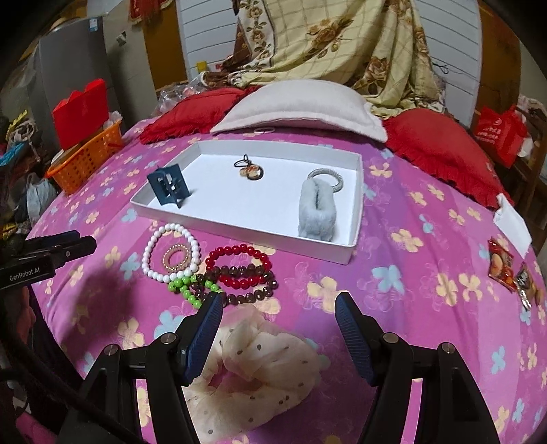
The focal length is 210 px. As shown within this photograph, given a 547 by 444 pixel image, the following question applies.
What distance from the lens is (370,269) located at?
0.216 metres

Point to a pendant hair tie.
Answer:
(250,169)

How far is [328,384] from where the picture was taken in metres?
0.146

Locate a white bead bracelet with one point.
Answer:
(195, 248)

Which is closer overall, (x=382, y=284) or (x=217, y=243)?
(x=382, y=284)

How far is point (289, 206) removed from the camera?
288 millimetres

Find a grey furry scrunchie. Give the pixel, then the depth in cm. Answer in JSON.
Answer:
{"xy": [316, 212], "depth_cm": 20.6}

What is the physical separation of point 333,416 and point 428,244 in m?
0.233

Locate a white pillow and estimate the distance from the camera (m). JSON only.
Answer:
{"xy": [301, 106], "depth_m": 0.408}

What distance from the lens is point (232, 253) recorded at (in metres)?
0.243

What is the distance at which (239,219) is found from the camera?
27.8 cm

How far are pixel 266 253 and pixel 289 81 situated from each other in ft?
1.722

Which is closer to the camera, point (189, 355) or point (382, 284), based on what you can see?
point (189, 355)

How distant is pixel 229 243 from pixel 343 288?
0.143 metres

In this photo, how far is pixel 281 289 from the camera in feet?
0.688

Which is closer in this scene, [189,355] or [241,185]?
[189,355]

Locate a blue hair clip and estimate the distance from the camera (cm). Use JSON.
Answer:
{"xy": [169, 186], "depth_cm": 27.7}

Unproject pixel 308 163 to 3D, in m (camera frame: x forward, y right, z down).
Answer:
(0.360, 0.059, -0.143)

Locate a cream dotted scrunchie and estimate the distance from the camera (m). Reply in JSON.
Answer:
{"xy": [260, 362], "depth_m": 0.136}

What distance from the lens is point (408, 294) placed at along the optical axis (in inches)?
7.48

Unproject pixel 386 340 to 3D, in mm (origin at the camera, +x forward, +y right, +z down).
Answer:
(70, 45, 39)

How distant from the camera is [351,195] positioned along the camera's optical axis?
29.6 cm

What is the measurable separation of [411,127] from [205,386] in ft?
1.957
